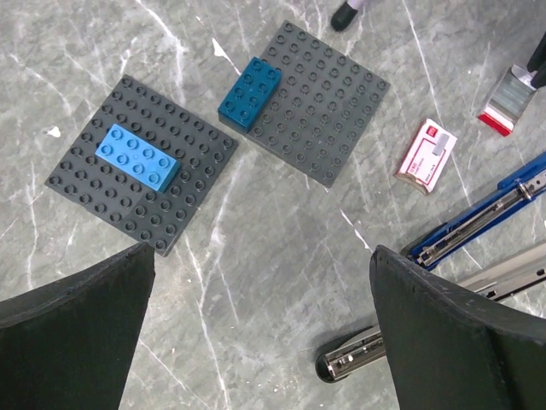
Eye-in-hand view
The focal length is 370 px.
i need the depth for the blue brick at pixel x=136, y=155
321 millimetres
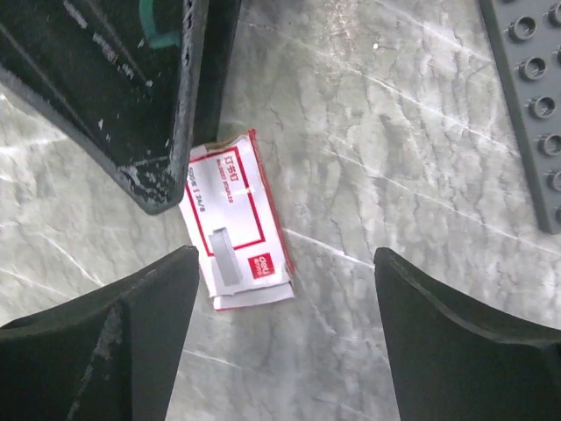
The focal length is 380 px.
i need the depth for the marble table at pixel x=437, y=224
172 millimetres
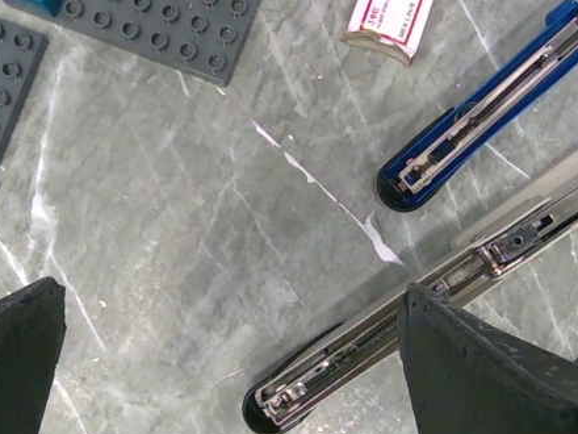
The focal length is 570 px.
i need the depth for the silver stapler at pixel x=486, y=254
284 millimetres
